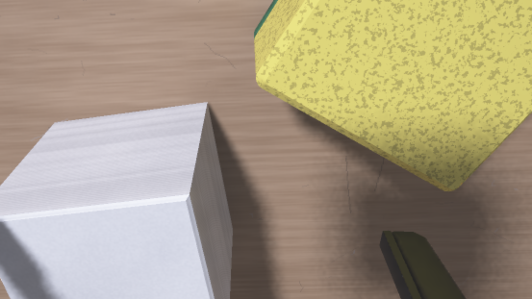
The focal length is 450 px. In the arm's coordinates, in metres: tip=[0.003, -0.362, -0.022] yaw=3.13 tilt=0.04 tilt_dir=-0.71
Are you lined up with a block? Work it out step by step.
Block: pixel (116, 228)
Going straight down, the gripper lands at: (177, 211)
Offset right in the image ≈ -0.014 m
Offset up in the image ≈ -0.005 m
Image right, in the arm's axes = (cos(yaw), sin(yaw)) = (cos(3.13), sin(3.13)) = (-1.000, 0.012)
Image up, in the arm's axes = (-sin(yaw), cos(yaw)) = (-0.012, -1.000)
Move = offset right × image right + offset up × image up = -0.014 × (-1.000, 0.012) + (-0.005) × (-0.012, -1.000) = (0.014, 0.005) m
Goal = tip + move = (0.003, -0.362) + (0.014, 0.005) = (0.017, -0.357) m
Distance to move = √(0.014² + 0.005²) = 0.015 m
Lined up (within 0.02 m)? 0.015 < 0.02, so yes
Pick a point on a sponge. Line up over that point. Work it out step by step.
Sponge: pixel (449, 9)
Going straight down, the gripper lands at: (177, 211)
Offset right in the image ≈ 0.053 m
Offset up in the image ≈ 0.043 m
Image right, in the arm's axes = (cos(yaw), sin(yaw)) = (cos(3.13), sin(3.13)) = (-1.000, 0.012)
Image up, in the arm's axes = (-sin(yaw), cos(yaw)) = (-0.012, -1.000)
Move = offset right × image right + offset up × image up = 0.053 × (-1.000, 0.012) + 0.043 × (-0.012, -1.000) = (-0.054, -0.042) m
Goal = tip + move = (0.003, -0.362) + (-0.054, -0.042) = (-0.051, -0.404) m
Distance to move = √((-0.054)² + (-0.042)²) = 0.068 m
Lined up before moving (within 0.02 m)? 0.068 ≥ 0.02, so no
